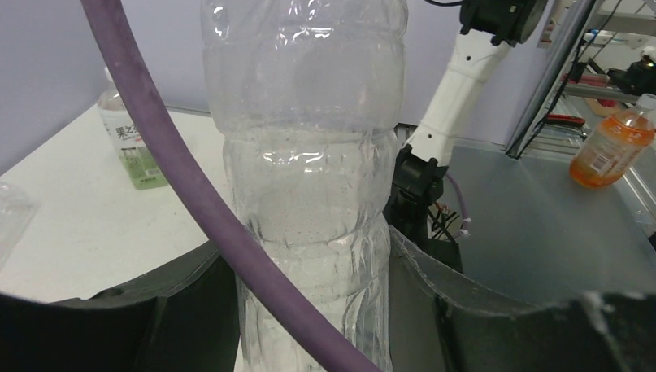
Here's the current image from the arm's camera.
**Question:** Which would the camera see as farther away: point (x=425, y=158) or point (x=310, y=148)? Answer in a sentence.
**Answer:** Point (x=425, y=158) is further away.

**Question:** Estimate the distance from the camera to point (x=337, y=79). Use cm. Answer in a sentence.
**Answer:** Its depth is about 9.9 cm.

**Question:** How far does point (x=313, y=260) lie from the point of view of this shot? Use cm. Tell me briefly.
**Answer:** Roughly 10.8 cm.

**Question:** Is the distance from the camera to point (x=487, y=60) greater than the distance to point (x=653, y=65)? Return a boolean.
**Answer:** false

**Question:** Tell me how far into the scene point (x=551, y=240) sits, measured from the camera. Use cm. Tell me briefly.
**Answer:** 64.3 cm from the camera.

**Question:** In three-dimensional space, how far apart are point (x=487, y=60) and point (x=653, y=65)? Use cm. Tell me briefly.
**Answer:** Around 110.8 cm.

